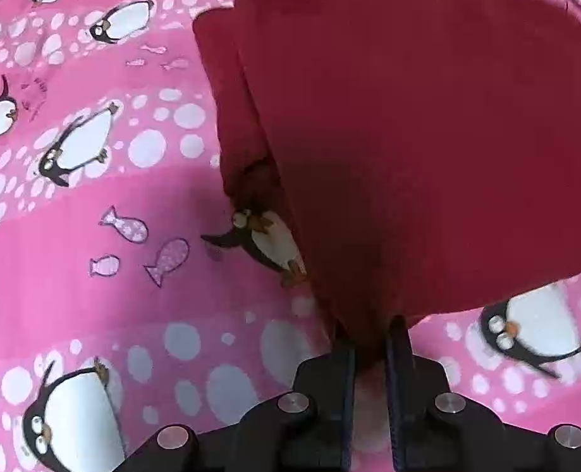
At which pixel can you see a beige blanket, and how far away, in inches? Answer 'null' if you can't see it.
null
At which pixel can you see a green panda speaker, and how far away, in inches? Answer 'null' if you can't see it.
null
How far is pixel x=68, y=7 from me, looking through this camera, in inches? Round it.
10
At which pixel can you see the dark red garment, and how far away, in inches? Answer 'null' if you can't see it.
x=466, y=139, 6 inches
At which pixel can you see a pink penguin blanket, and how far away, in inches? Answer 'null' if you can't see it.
x=56, y=264, 6 inches
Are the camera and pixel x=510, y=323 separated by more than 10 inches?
no
